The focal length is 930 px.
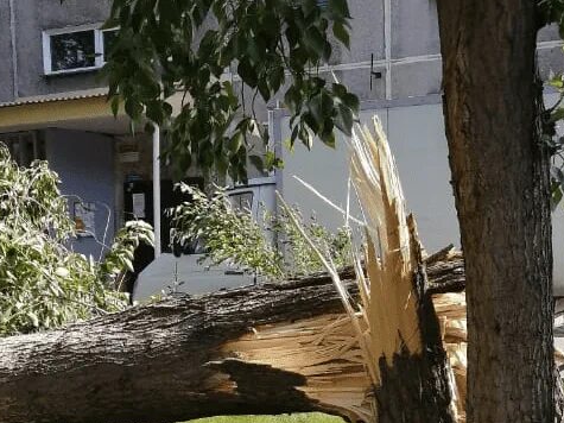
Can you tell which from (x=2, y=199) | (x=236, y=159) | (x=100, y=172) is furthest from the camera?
(x=100, y=172)

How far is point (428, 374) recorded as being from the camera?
143 inches

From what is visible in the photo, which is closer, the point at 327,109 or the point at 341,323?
the point at 327,109

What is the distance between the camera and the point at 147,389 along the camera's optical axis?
160 inches

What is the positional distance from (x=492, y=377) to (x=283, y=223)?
17.2ft

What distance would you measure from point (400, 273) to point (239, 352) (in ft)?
2.60

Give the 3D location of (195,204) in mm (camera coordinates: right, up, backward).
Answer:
(-810, 61, -8600)

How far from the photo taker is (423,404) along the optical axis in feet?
11.8

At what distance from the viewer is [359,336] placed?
3.66 metres

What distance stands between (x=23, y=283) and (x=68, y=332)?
1484 millimetres

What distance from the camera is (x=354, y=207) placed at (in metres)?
9.79

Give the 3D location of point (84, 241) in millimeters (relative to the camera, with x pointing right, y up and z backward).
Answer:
(-3335, -511, -15433)

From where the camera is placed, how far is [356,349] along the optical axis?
149 inches

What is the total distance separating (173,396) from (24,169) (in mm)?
3293

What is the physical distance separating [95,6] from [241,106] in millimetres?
13161

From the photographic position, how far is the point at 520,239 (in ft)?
10.1

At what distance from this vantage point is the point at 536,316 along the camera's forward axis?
3.11m

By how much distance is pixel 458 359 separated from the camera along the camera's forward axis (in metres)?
4.10

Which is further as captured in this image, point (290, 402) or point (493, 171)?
point (290, 402)

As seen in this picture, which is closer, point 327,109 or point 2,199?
point 327,109

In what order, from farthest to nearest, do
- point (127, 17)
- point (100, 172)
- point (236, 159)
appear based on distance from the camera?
point (100, 172)
point (236, 159)
point (127, 17)

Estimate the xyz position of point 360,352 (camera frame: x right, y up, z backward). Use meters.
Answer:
(0.31, -0.57, -3.76)

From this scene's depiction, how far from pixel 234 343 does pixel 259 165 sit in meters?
0.85
